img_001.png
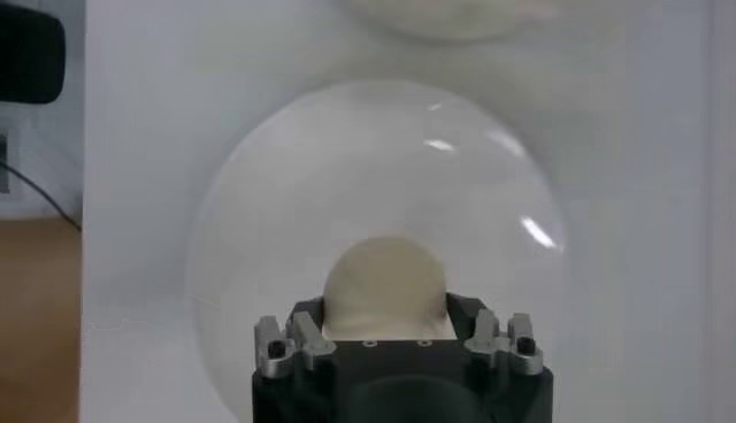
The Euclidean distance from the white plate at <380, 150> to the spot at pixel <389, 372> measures 20.6 cm.
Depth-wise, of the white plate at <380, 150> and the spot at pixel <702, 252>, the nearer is the white plate at <380, 150>.
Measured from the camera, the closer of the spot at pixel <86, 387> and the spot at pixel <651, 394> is the spot at pixel <86, 387>.
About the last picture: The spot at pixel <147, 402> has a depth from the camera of 28.3 cm.
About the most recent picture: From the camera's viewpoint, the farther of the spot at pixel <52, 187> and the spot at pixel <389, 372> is the spot at pixel <52, 187>.
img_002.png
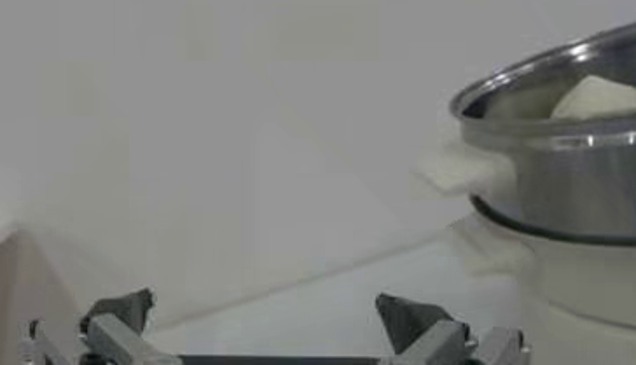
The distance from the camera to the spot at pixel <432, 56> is 70.4 cm.
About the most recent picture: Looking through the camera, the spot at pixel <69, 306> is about 72.7 cm away.
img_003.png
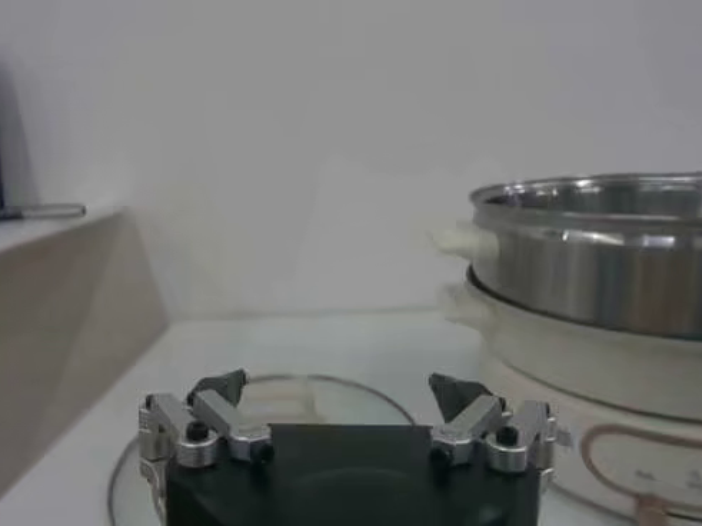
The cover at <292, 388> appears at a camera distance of 56.2 cm.
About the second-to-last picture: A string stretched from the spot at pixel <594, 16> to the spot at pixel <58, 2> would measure 63.1 cm.
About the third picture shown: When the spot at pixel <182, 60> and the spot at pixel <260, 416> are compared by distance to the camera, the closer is the spot at pixel <260, 416>.
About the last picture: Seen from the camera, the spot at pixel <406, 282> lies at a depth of 75.5 cm.
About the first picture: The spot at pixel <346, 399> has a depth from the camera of 12.9 cm.
